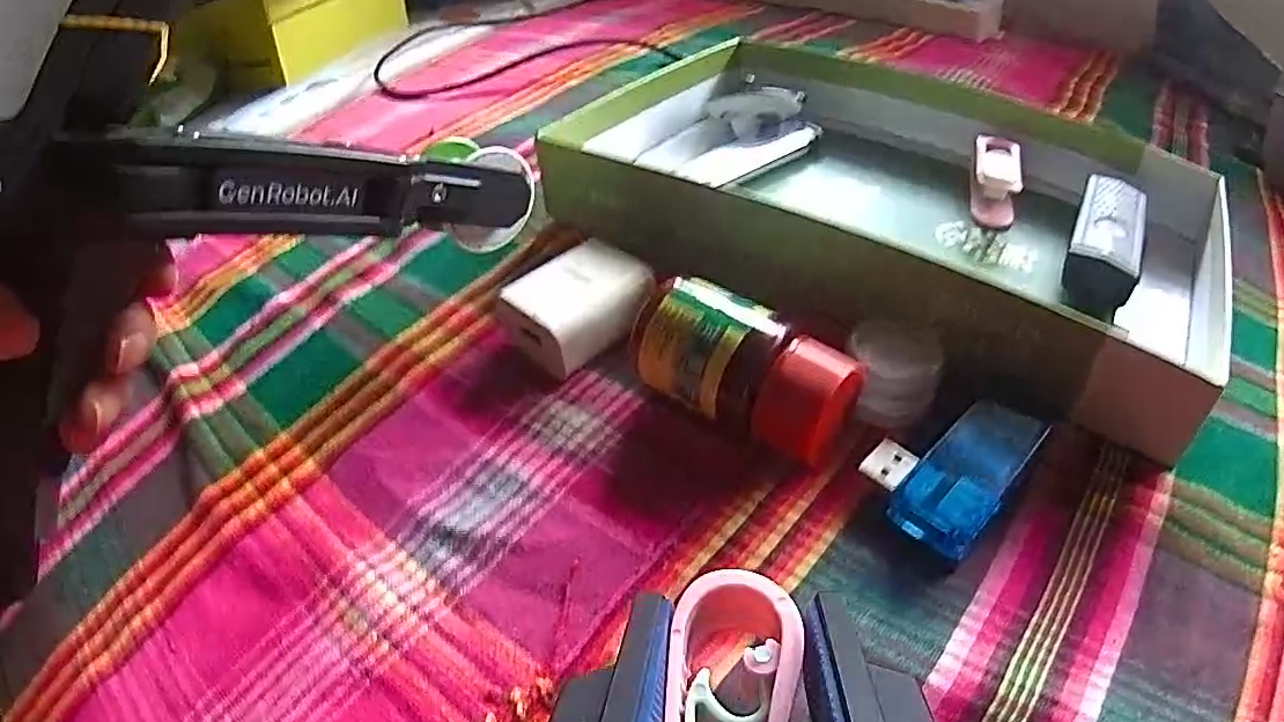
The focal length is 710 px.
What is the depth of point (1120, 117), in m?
0.363
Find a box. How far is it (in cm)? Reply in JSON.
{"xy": [1152, 378], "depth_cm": 16.7}
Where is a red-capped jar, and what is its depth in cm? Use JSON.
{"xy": [749, 367], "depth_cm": 17.2}
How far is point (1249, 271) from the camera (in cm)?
25.4
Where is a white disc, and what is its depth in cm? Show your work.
Position in the image: (899, 361)
Opposite edges: (880, 430), (900, 327)
Size in the image = √((900 − 880)² + (430 − 327)²) = 105 px
Physical size ≈ 2.9 cm
Depth = focal length × physical size ÷ size in the image = 710 × 2.9 ÷ 105 = 19.6 cm
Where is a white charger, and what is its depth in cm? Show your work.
Position in the image: (575, 303)
Opposite edges: (512, 344), (647, 268)
Size in the image = √((647 − 512)² + (344 − 268)²) = 155 px
Physical size ≈ 4.7 cm
Depth = focal length × physical size ÷ size in the image = 710 × 4.7 ÷ 155 = 21.5 cm
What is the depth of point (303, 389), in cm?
21.0
